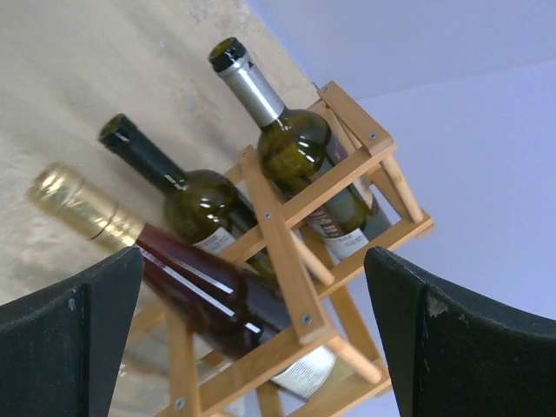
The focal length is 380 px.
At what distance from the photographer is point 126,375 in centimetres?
36.9

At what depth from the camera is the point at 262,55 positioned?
535 millimetres

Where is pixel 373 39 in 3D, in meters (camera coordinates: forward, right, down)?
(0.530, 0.131, -0.233)

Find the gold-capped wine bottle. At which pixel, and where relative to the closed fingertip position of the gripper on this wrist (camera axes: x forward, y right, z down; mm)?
[176,274], offset (98, -58, 27)

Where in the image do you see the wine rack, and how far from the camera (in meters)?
(277, 226), 0.298 meters

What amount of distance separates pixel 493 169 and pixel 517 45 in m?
0.159

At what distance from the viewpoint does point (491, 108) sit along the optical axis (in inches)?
20.28

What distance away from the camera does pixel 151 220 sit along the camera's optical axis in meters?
0.399

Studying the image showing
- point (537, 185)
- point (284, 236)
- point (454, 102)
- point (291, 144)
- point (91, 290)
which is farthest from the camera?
point (454, 102)

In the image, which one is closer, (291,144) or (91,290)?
(91,290)

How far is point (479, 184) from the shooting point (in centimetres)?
48.0

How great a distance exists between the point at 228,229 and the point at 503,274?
307mm

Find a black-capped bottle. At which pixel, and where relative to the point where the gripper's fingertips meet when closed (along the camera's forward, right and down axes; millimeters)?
(190,201), offset (177, -66, -24)

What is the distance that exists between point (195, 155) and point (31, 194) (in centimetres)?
25.5

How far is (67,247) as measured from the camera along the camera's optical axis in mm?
332

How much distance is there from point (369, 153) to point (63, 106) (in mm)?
271

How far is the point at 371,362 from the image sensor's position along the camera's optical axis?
1.002ft

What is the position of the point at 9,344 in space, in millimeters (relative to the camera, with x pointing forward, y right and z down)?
(67, -50, 25)

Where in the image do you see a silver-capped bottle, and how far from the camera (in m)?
(291, 143), 0.325 m

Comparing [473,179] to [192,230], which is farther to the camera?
[473,179]

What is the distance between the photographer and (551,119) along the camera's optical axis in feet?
1.525

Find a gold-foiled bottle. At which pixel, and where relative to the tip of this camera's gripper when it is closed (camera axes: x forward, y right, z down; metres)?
[203, 291], offset (0.109, -0.042, 0.040)
